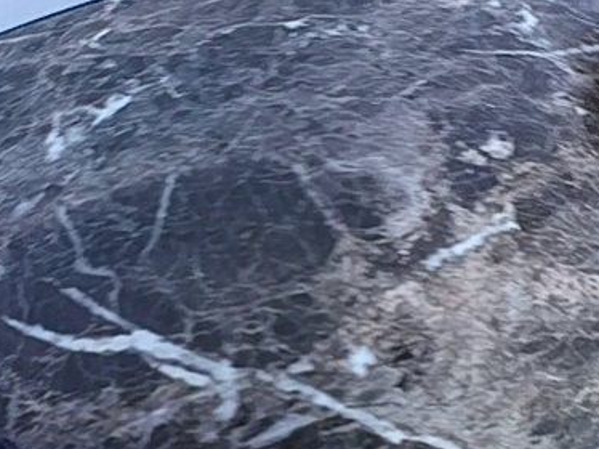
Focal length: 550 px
> What is the distance between the camera and point 295,12 in inches? Format: JSON
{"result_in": 10.2}
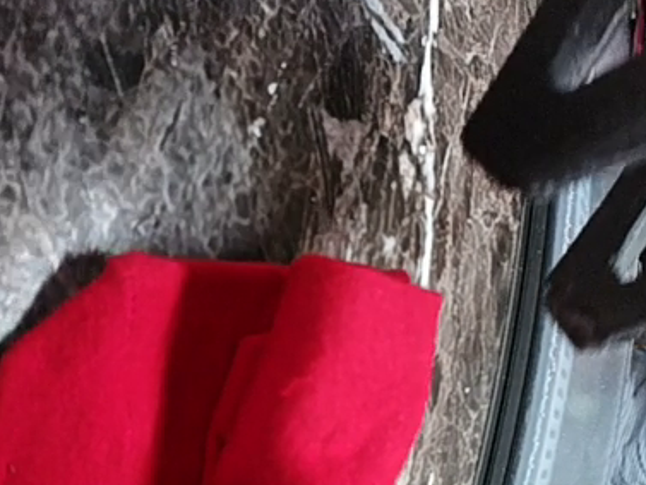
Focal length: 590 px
> What is the distance between the camera and point 76,187 in inches? Format: JSON
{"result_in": 2.8}
